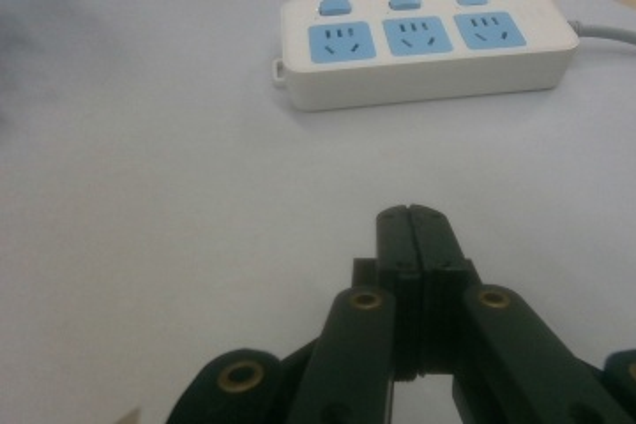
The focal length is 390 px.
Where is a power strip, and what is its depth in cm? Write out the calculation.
Location: (375, 52)
Opposite edges: (283, 54), (571, 54)
Size in pixels = 571 - 283 = 288 px
Actual size ≈ 16.0 cm
Distance from the camera = focal length * actual size / size in pixels = 390 * 16.0 / 288 = 21.7 cm
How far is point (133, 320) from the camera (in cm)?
15.8
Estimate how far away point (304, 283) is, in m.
0.169
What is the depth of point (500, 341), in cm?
6.0
